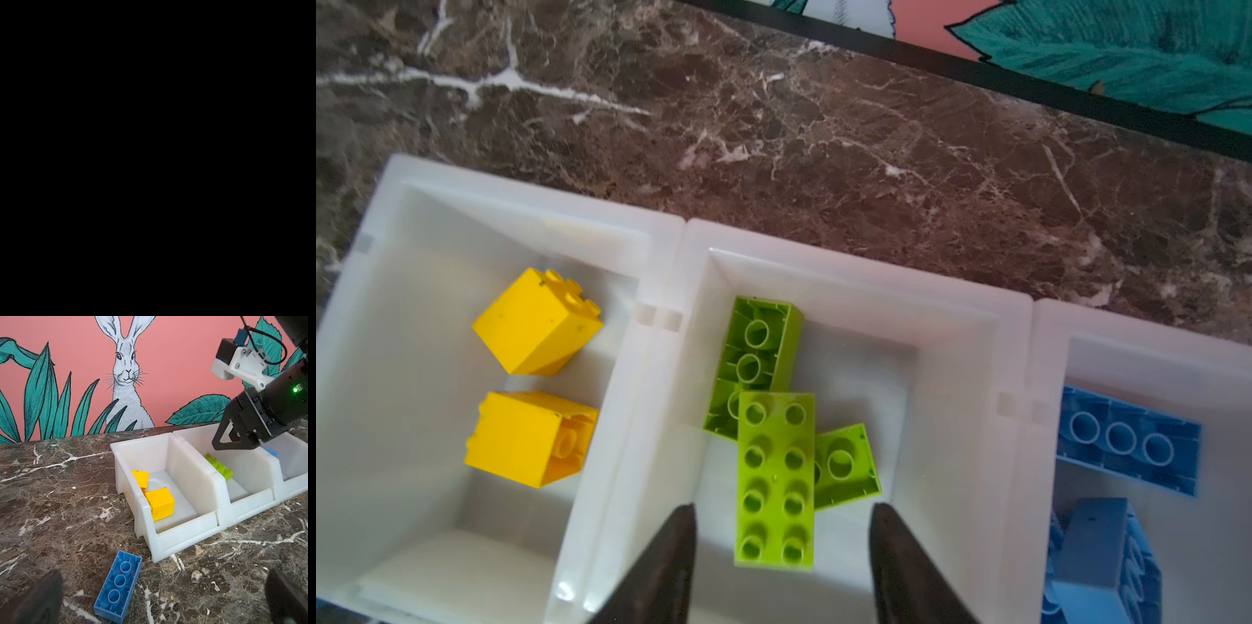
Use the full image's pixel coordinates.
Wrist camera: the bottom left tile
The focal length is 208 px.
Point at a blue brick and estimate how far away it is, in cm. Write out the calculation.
Location: (118, 591)
Opposite edges: (104, 582), (133, 591)
Span in the image = √((133 − 104)² + (591 − 582)²) = 30 px
Real span ≈ 3.6 cm
Distance from the camera = focal length × real span / span in the image = 208 × 3.6 / 30 = 25.0 cm
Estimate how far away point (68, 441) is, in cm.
48.0
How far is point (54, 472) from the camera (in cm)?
39.7
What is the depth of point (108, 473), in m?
0.409
